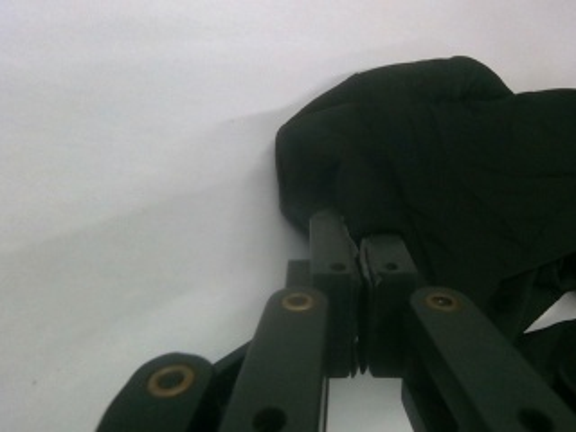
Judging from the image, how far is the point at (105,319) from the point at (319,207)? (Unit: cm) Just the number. 8
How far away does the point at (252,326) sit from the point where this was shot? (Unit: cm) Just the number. 13
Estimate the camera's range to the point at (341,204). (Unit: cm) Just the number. 14
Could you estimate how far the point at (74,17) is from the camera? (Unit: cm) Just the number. 15
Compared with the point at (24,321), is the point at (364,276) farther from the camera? nope
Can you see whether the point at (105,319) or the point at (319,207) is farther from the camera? point at (319,207)
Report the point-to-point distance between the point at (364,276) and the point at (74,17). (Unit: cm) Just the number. 15
